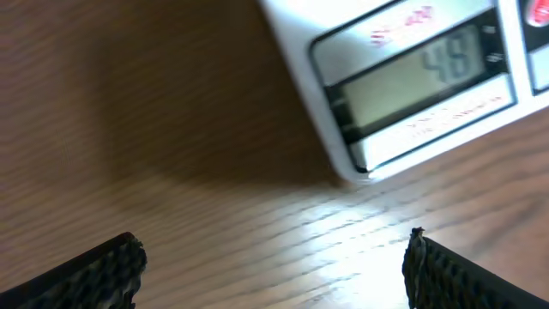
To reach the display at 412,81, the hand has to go right.
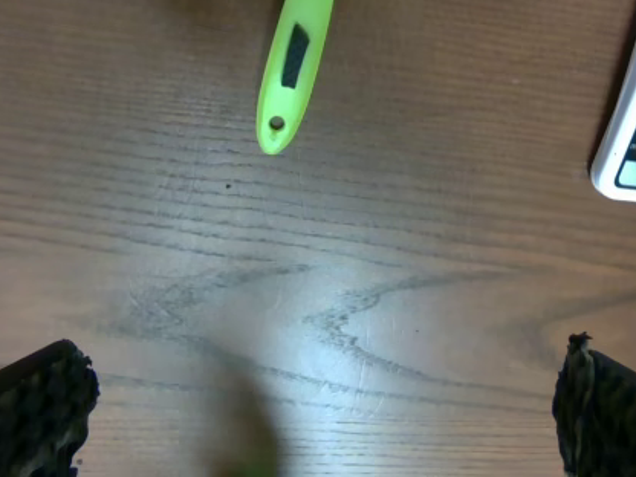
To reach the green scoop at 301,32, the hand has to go left.
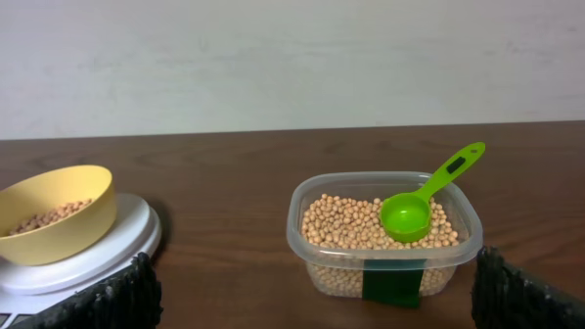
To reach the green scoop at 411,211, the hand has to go right.
